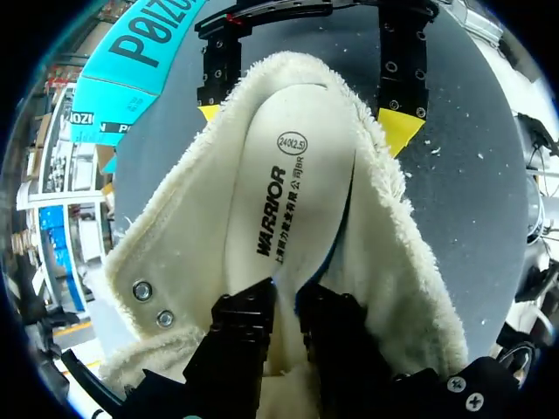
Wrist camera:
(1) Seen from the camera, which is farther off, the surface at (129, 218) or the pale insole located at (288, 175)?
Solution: Between the surface at (129, 218) and the pale insole located at (288, 175), the one lying at greater depth is the surface at (129, 218).
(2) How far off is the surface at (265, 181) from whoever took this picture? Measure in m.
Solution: The surface at (265, 181) lies at roughly 0.089 meters from the camera.
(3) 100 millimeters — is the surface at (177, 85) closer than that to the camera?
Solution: No
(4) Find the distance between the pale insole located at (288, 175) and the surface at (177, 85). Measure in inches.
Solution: The actual distance between the pale insole located at (288, 175) and the surface at (177, 85) is close to 9.1 inches.
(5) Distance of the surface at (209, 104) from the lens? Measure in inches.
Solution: The surface at (209, 104) has a depth from the camera of 3.1 inches.
